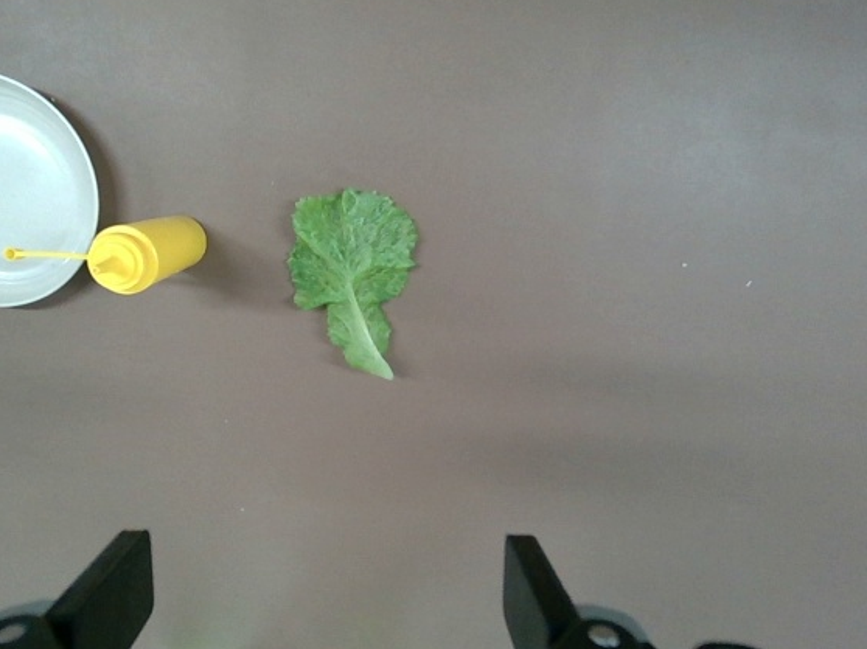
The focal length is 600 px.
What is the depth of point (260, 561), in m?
0.625
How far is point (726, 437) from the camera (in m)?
0.593
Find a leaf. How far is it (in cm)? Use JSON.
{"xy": [350, 261], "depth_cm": 53.2}
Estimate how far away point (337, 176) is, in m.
0.534
